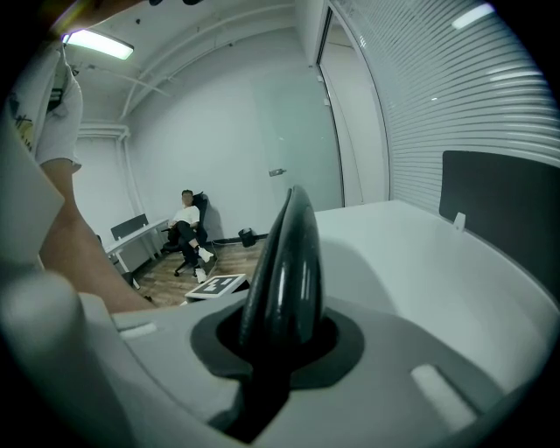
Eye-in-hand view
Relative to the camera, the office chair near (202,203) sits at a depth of 73.3 inches.
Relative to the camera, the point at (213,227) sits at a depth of 85.8 inches.
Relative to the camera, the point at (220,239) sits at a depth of 88.6 inches.
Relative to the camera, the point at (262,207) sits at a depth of 74.9 inches.
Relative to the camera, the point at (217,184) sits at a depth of 73.3 inches.
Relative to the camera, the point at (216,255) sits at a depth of 77.7 inches.
